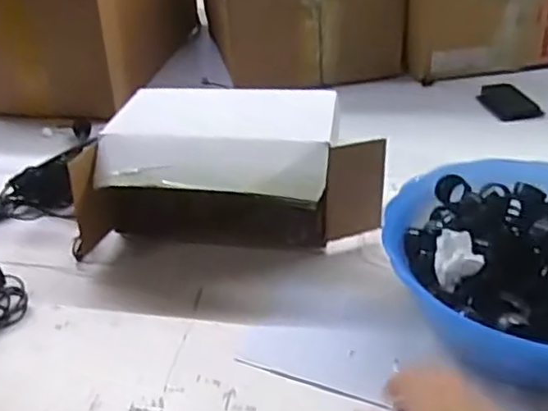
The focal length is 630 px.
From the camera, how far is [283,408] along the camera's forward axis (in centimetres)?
51.8

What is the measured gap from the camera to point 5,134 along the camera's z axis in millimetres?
979

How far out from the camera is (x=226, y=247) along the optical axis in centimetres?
69.1

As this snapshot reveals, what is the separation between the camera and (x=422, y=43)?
101.7 centimetres

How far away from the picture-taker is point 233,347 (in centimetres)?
57.3

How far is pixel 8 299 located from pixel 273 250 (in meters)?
0.28

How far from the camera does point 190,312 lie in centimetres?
61.2

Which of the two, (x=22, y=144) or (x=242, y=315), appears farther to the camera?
(x=22, y=144)

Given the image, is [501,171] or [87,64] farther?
[87,64]

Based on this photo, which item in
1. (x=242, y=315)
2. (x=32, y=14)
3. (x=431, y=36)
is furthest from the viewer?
(x=431, y=36)

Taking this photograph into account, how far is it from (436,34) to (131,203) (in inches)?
22.49

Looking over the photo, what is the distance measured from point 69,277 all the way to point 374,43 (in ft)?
2.06

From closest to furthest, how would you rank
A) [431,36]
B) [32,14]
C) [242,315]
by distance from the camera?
1. [242,315]
2. [32,14]
3. [431,36]

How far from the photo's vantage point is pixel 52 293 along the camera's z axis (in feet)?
2.08

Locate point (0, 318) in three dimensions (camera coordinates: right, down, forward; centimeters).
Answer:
(-26.8, 11.1, 59.5)

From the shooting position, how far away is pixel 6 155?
35.74 inches

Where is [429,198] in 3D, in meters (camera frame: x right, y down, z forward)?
(0.142, -0.007, 0.608)

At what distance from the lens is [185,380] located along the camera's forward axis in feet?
1.77

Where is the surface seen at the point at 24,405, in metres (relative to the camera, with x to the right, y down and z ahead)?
(-0.213, 0.170, 0.522)

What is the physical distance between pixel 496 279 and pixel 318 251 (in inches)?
7.42

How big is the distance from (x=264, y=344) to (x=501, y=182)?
27.2 centimetres

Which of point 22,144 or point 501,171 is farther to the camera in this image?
point 22,144

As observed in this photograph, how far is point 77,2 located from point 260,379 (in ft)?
1.99
